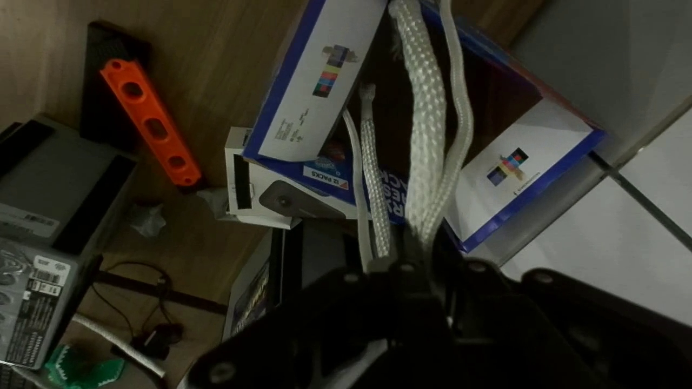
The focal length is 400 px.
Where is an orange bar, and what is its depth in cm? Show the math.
Position in the image: (123, 74)
Edge pixels: (113, 59), (195, 183)
Size in the image = sqrt((195 - 113)^2 + (183 - 59)^2) = 149 px
True size ≈ 19.0 cm
Depth = focal length * true size / size in the image = 400 * 19.0 / 149 = 51.0 cm
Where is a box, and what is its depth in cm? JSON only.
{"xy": [306, 99], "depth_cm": 30.7}
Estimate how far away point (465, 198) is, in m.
0.414
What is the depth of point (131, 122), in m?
0.525
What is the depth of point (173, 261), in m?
0.698
